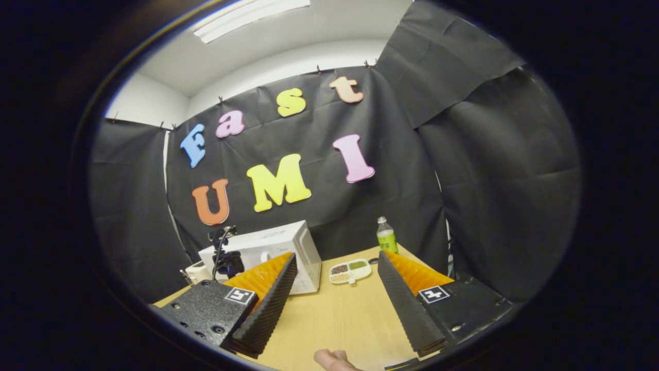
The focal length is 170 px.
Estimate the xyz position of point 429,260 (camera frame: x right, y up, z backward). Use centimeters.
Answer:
(60.1, -49.9, -78.5)

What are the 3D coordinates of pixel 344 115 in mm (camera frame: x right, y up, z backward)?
(80, 489, -878)

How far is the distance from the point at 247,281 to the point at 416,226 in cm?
90.4

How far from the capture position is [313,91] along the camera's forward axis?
90.1 centimetres

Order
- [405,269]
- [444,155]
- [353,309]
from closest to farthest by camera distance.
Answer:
[405,269], [353,309], [444,155]

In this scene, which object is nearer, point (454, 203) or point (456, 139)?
point (456, 139)

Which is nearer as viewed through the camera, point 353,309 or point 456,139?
point 353,309

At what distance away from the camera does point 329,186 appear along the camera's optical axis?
841 mm

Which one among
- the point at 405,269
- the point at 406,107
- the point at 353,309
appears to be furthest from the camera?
the point at 406,107

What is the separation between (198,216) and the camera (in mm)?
779

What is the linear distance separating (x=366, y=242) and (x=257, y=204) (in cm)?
63.2

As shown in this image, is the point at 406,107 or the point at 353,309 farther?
the point at 406,107

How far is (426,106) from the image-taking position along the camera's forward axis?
2.089 feet

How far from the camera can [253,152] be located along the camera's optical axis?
872 mm

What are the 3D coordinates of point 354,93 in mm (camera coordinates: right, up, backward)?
(153, 689, -883)

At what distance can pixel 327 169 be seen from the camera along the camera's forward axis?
0.85 m

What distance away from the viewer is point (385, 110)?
85.1 centimetres

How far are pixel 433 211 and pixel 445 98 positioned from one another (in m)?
0.67

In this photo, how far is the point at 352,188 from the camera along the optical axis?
826 millimetres

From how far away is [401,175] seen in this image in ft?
2.71

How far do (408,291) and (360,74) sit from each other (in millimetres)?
1303

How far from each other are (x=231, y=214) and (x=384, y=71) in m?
1.44

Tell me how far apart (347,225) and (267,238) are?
436 millimetres
